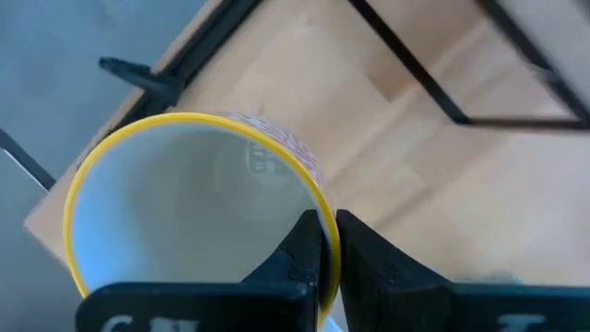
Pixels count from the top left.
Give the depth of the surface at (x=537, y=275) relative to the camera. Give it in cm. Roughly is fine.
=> Approximately 29 cm.
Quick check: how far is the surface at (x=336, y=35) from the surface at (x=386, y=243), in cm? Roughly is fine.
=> Approximately 24 cm.
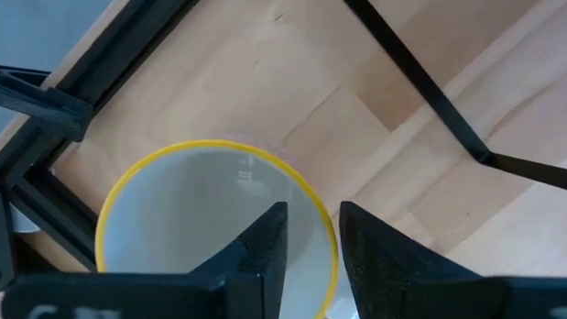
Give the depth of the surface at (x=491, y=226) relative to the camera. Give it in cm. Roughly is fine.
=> Approximately 21 cm.
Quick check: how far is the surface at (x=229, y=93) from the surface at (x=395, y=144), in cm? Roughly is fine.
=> Approximately 12 cm.
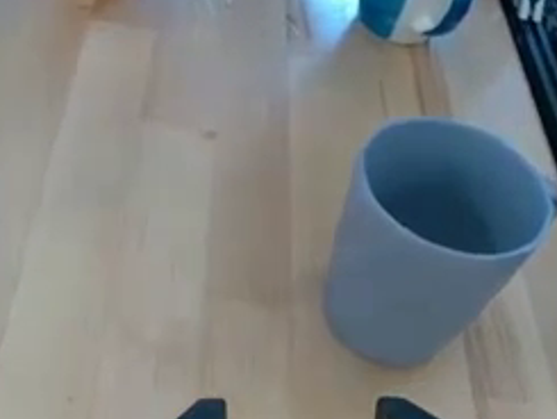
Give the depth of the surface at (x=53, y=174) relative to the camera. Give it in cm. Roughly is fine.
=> Approximately 42 cm.
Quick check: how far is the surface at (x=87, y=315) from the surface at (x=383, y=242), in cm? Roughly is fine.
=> Approximately 15 cm.
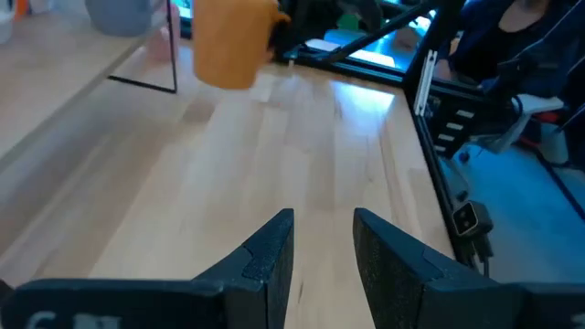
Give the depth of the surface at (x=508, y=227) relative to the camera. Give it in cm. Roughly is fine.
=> Approximately 181 cm.
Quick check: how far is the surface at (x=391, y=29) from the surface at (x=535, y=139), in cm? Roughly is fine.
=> Approximately 272 cm.
